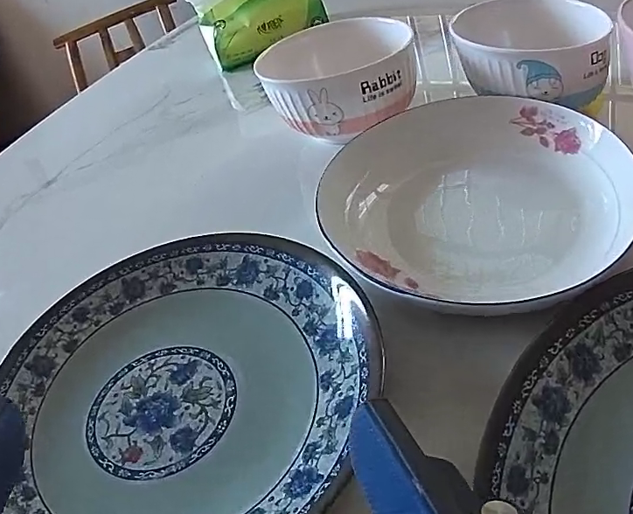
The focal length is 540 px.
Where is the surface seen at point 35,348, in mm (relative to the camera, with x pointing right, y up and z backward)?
(-149, -50, -257)

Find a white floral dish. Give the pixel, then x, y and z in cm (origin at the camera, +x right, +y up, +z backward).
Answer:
(482, 204), at (9.2, 2.8, -28.5)

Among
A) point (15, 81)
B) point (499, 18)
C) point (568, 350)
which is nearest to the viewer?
point (568, 350)

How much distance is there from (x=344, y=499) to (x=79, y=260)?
255 millimetres

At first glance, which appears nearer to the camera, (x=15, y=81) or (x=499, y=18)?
(x=499, y=18)

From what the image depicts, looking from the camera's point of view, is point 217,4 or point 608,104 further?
point 217,4

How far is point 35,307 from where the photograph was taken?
317 mm

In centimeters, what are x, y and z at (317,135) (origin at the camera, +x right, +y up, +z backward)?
(0.3, 8.0, -35.3)

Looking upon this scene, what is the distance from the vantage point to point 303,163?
0.364m

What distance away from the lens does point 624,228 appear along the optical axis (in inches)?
8.45

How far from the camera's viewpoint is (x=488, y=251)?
258 millimetres

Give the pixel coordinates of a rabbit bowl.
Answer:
(337, 72)

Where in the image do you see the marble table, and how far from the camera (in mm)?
(101, 160), 468 mm

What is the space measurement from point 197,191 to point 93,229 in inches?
3.31

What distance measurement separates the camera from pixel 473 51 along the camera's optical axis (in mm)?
304

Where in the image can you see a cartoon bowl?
(530, 46)

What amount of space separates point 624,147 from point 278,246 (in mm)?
191

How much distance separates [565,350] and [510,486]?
5.7 cm

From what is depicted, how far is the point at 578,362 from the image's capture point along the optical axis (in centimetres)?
18.4

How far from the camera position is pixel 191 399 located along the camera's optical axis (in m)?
0.227

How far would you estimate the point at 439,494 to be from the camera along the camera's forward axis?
0.080 metres
